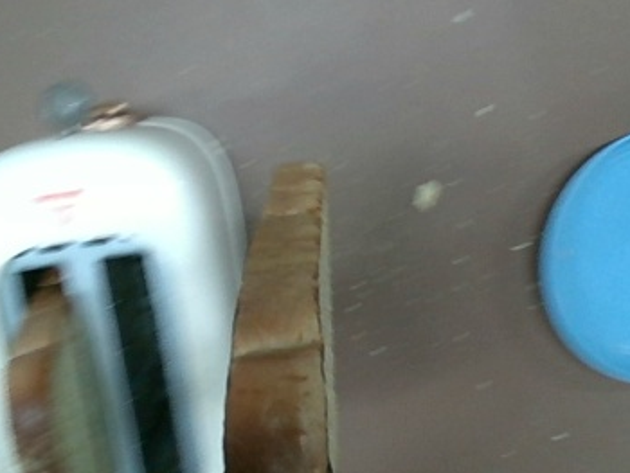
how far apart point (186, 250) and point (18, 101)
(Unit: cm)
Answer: 21.9 centimeters
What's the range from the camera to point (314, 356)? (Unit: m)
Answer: 0.126 meters
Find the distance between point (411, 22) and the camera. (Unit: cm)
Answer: 48.9 centimeters
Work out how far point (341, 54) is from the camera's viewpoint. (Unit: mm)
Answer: 490 millimeters
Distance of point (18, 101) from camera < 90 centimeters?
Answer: Yes
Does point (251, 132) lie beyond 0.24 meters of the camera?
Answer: Yes
